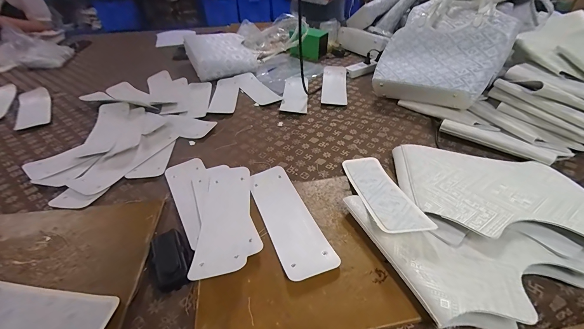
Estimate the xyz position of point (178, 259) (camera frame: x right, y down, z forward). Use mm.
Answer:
(-179, 151, 424)

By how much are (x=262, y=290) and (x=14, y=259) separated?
1.404 ft

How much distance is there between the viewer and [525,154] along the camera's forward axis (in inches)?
23.98

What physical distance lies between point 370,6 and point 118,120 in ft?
3.873

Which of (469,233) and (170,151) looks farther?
(170,151)

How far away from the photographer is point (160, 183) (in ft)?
1.970

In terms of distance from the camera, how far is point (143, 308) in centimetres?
39.2

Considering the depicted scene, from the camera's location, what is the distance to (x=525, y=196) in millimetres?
473

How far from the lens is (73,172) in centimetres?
61.8

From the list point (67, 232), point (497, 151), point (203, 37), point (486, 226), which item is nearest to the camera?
point (486, 226)

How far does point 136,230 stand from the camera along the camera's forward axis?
0.493m

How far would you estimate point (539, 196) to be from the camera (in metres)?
0.472

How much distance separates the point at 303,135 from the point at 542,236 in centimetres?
52.2

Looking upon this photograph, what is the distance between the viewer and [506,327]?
13.38 inches

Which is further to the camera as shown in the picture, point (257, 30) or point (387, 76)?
point (257, 30)

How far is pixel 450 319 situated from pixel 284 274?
223mm

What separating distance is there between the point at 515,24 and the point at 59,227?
1273mm

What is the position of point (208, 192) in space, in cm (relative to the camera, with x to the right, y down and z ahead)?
(-17.3, 5.9, 55.8)

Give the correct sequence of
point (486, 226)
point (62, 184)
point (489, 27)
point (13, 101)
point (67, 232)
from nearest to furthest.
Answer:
point (486, 226) < point (67, 232) < point (62, 184) < point (489, 27) < point (13, 101)

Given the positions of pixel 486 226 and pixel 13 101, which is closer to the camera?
pixel 486 226

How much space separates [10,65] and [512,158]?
1808 mm

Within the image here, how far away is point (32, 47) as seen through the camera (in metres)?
1.128

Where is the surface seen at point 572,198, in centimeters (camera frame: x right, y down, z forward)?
(48.5, 5.8, 46.4)
